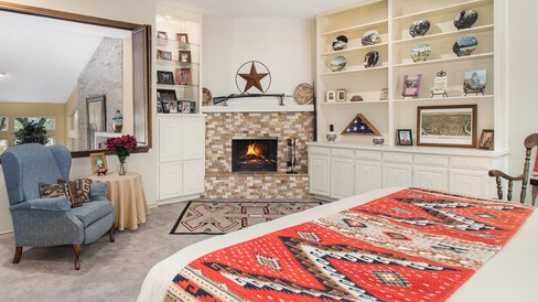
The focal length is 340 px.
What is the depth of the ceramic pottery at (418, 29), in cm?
430.9
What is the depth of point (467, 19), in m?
3.939
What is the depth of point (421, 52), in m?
4.297
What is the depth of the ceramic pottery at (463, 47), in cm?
393.0
